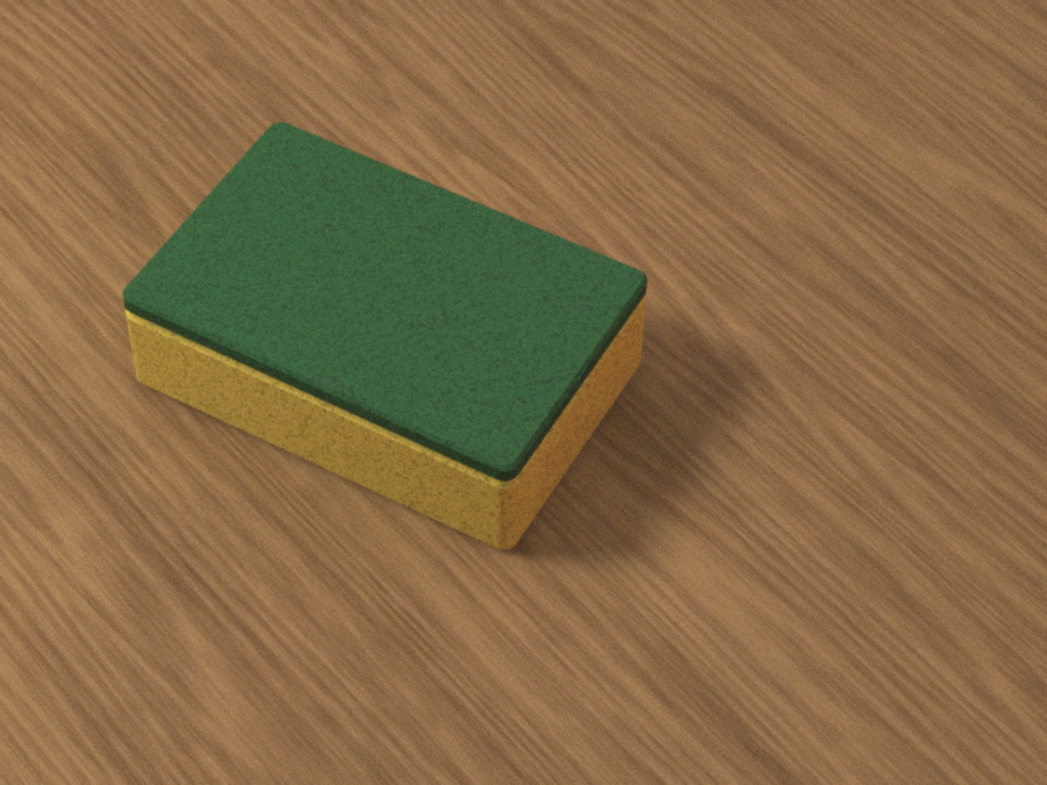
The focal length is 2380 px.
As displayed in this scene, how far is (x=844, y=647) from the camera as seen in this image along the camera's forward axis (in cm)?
57.9

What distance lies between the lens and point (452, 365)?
0.588 metres

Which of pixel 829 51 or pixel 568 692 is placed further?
pixel 829 51

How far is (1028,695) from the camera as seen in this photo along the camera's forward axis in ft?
1.876

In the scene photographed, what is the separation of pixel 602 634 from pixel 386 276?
10.7cm

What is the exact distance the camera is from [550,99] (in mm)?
699

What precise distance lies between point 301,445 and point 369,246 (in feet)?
0.178

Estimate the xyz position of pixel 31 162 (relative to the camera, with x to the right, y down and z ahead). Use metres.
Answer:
(-0.140, -0.066, 0.679)

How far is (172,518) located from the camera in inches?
23.65

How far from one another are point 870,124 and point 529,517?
0.585ft

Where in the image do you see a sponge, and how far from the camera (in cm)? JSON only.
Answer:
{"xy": [388, 331], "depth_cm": 59.5}

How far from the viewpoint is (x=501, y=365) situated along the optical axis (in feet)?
1.930

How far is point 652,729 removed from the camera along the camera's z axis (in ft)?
1.850

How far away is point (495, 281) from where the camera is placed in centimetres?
60.6

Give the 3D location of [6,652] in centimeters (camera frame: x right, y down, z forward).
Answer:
(-12.5, 6.3, 57.5)

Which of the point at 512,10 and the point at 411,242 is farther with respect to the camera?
the point at 512,10

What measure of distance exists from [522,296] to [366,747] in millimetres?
122

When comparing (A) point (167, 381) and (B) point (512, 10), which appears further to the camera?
(B) point (512, 10)
